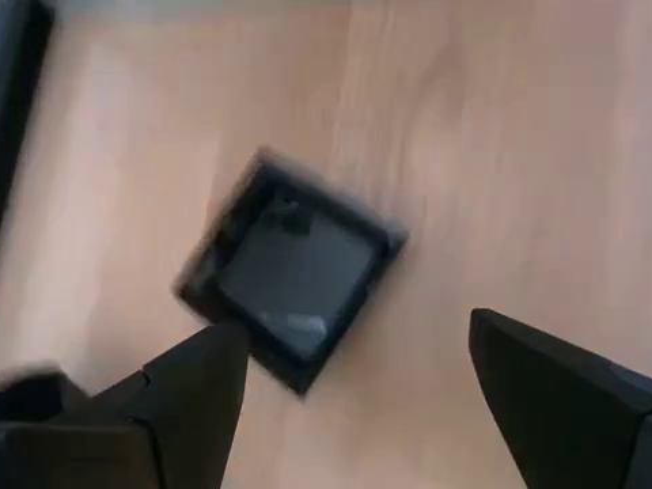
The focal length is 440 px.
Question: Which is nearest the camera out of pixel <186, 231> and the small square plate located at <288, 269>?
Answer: The small square plate located at <288, 269>

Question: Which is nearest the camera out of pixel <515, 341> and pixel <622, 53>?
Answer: Pixel <515, 341>

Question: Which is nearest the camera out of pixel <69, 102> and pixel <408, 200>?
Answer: Pixel <408, 200>

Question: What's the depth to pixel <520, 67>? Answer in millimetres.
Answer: 150 mm

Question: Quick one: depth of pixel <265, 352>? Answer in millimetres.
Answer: 147 mm

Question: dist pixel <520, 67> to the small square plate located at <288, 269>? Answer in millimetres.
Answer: 104 mm

